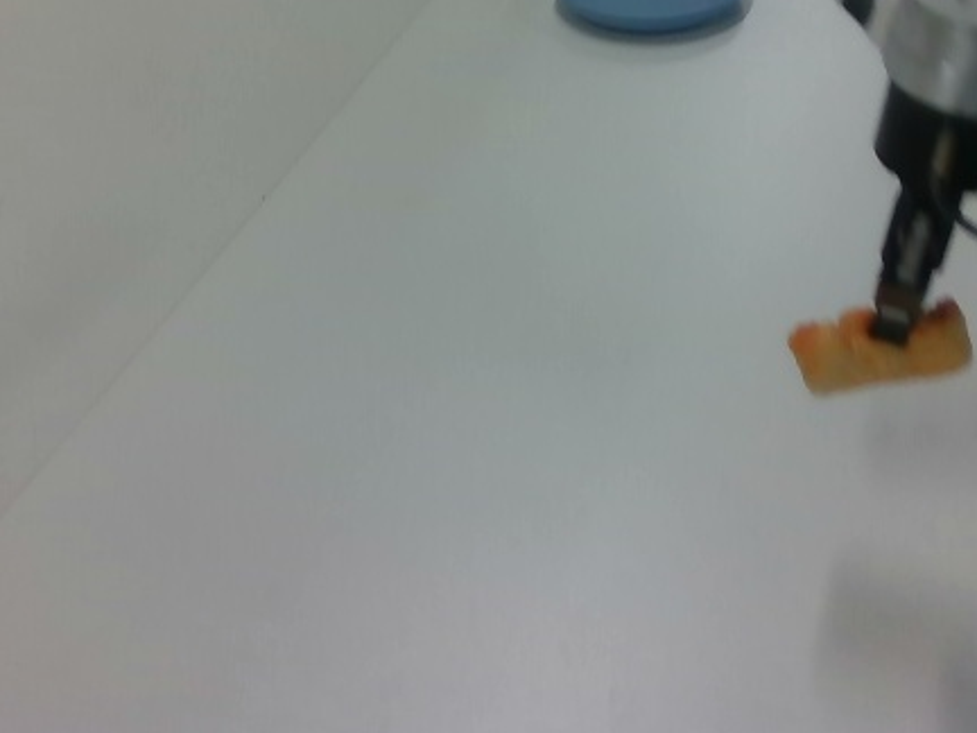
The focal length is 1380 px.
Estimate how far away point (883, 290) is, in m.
0.761
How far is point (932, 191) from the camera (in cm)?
72.5
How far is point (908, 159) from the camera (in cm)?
72.5
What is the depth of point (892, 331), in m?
0.818
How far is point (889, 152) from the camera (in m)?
0.734
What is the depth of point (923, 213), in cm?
73.5
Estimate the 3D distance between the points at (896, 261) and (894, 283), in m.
0.012
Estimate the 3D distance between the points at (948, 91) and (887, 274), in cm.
10.9
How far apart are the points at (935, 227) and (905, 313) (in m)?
0.085
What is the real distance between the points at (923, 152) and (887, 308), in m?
0.125
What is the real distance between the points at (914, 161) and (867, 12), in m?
0.084
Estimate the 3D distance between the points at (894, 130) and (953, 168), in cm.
3.6
